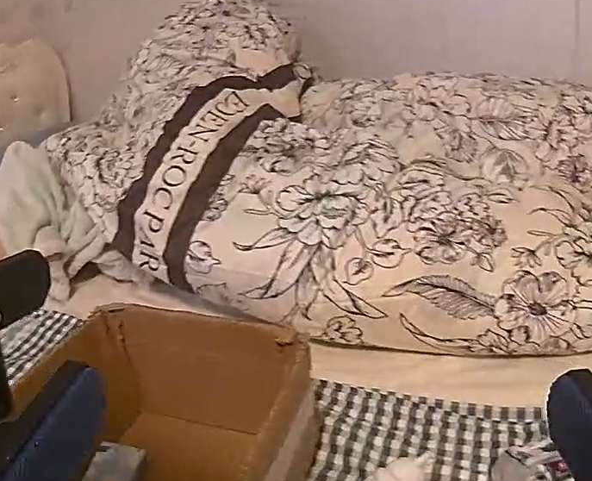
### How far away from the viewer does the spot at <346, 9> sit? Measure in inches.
49.9

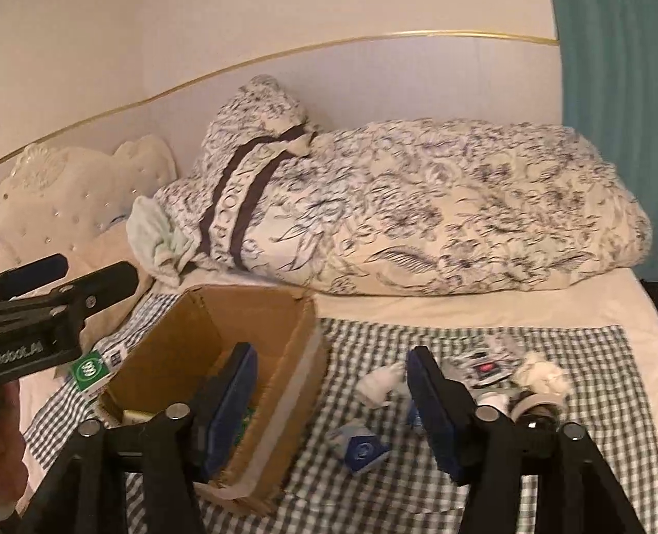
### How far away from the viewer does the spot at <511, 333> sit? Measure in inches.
18.4

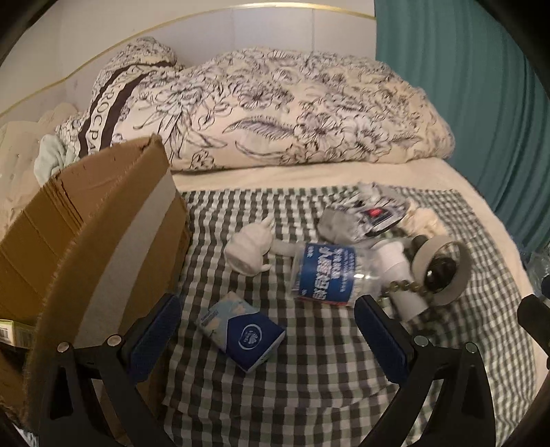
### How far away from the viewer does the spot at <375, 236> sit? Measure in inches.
9.0

